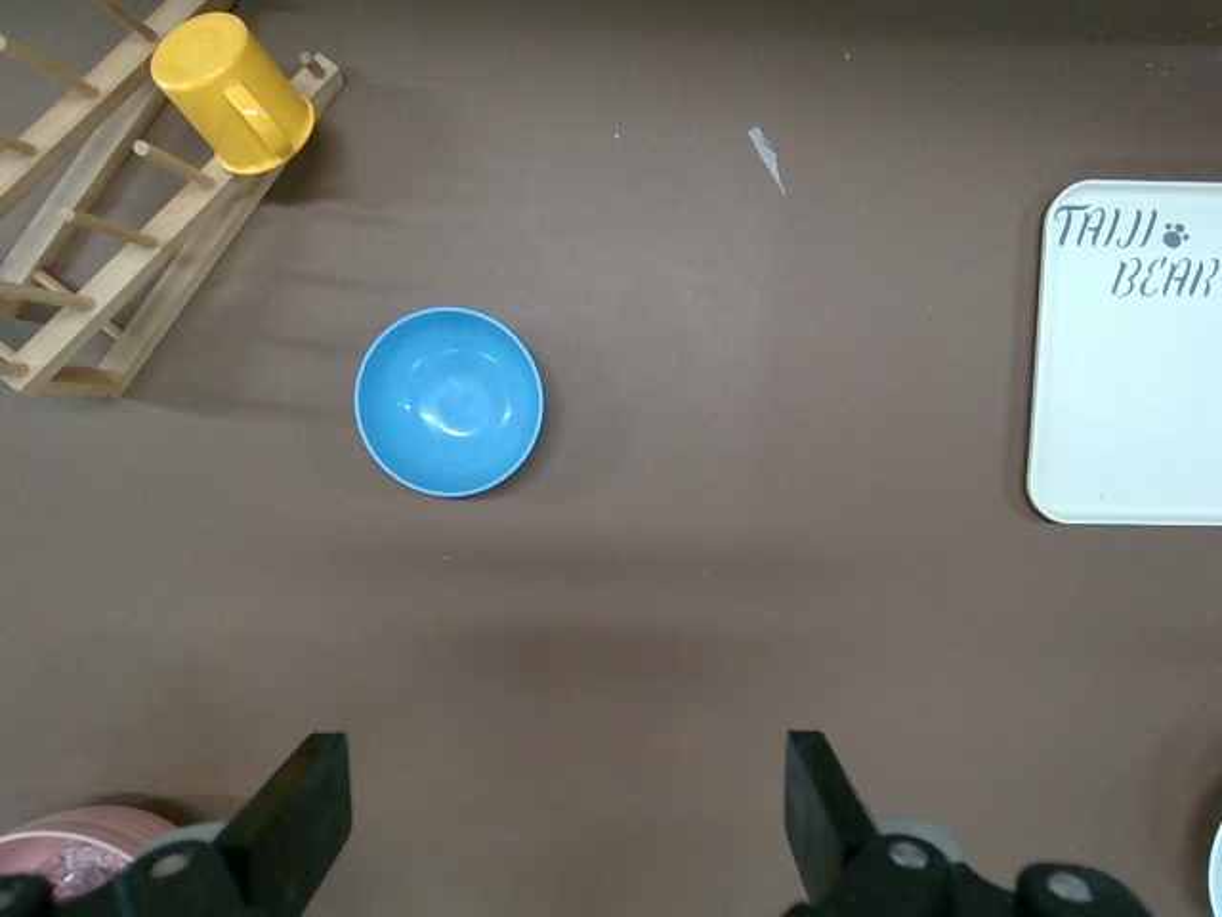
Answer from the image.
Q: Does the yellow cup appear somewhere other than left of the photo's centre? Format: JSON
A: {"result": "no"}
Q: In a 1x2 grid whose cells are indexed by increasing x, which cell contains the wooden rack located at [107, 106], column 1 or column 0? Format: JSON
A: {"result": "column 0"}
Q: If you cut the picture in two and binned the half with the part of the wooden rack located at [107, 106], which half, right or left, did you bin? Format: JSON
A: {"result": "left"}
Q: Does the yellow cup appear somewhere other than left of the photo's centre? Format: JSON
A: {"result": "no"}
